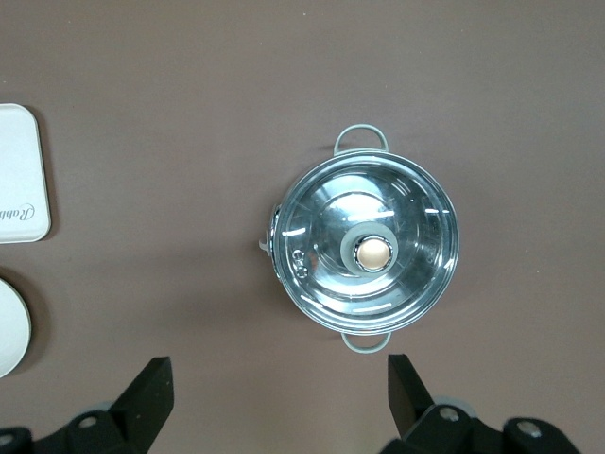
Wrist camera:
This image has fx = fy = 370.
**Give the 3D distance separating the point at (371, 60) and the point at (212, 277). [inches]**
Roughly 17.1 inches in a straight line.

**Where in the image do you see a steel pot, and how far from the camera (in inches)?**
(368, 250), 16.6 inches

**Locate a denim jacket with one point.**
No denim jacket in view, so I can't say.

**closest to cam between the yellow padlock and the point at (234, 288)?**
This image doesn't seem to have a yellow padlock in it.

